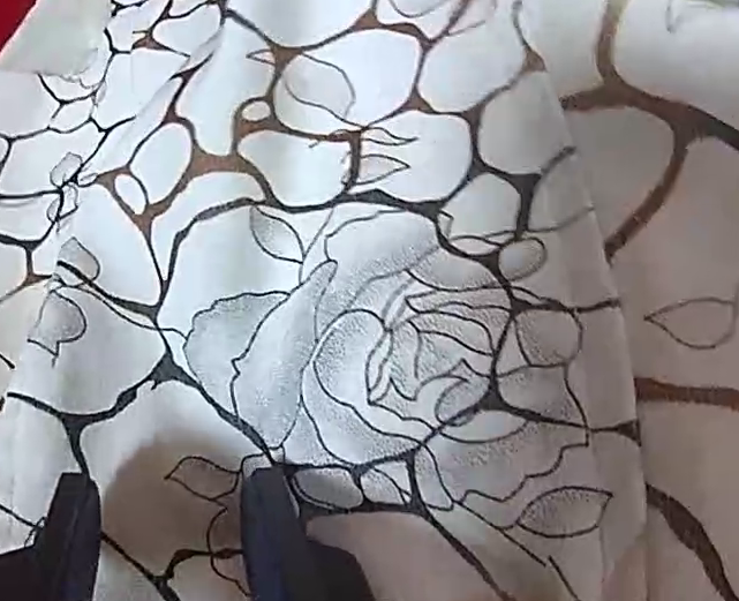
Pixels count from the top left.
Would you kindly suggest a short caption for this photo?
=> Gripper over rose-patterned fabric
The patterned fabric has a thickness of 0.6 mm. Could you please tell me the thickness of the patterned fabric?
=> 0.6 mm
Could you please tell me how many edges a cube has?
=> 12 edges
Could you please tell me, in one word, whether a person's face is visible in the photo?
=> No
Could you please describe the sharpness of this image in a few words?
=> Somewhat soft and slightly blurry
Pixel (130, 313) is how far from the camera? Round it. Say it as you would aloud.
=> fourteen centimetres
